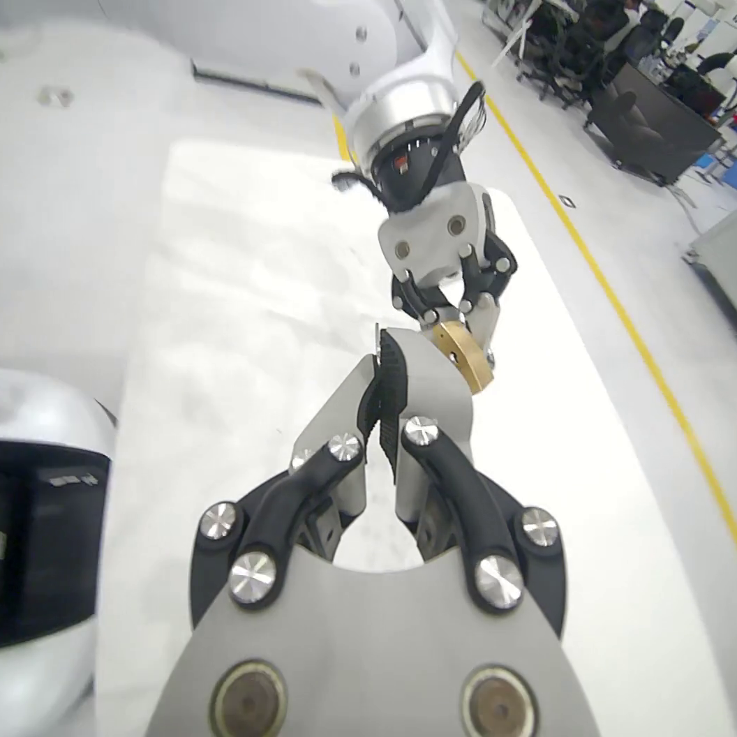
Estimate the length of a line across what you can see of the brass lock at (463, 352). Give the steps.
True size: about 4.8 cm
Endpoints: (439, 322), (488, 384)
Apparent size = sqrt((488 - 439)^2 + (384 - 322)^2) = 79 px
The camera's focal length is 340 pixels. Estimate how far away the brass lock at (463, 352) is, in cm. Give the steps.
Distance from the camera = focal length * true size / apparent size = 340 * 4.8 / 79 = 20.7 cm
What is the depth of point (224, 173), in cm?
48.6
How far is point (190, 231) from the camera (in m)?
0.42
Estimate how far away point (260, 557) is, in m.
0.06
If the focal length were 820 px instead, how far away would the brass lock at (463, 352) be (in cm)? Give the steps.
Distance from the camera = focal length * true size / apparent size = 820 * 4.8 / 79 = 49.8 cm
